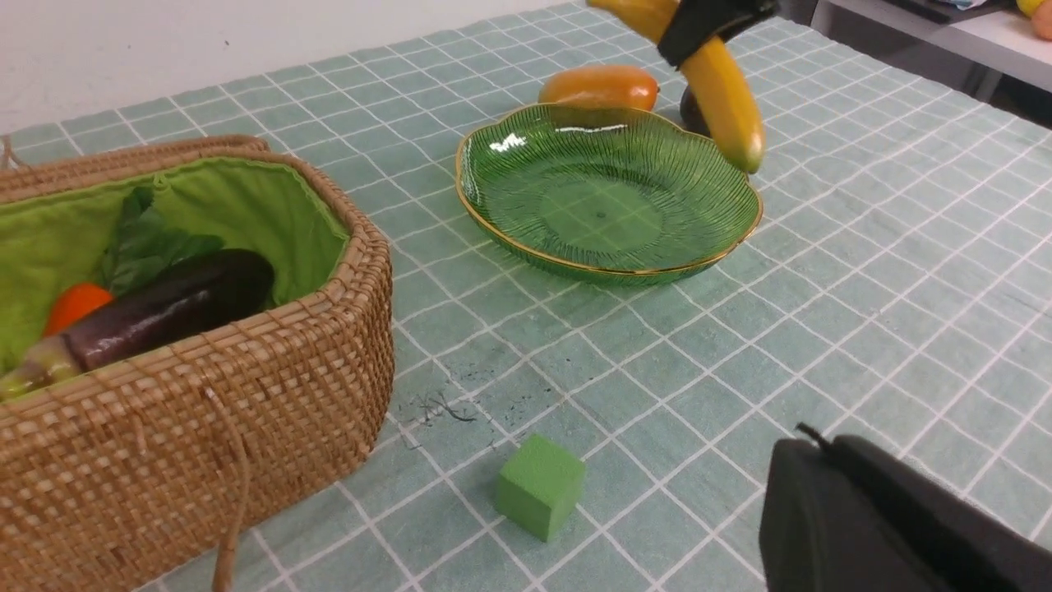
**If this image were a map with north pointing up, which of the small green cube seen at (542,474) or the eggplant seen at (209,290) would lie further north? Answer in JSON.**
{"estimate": "the eggplant"}

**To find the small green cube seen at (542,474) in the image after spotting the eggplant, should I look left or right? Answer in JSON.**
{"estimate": "right"}

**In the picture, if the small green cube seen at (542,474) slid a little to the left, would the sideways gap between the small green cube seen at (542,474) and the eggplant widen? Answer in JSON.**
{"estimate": "no"}

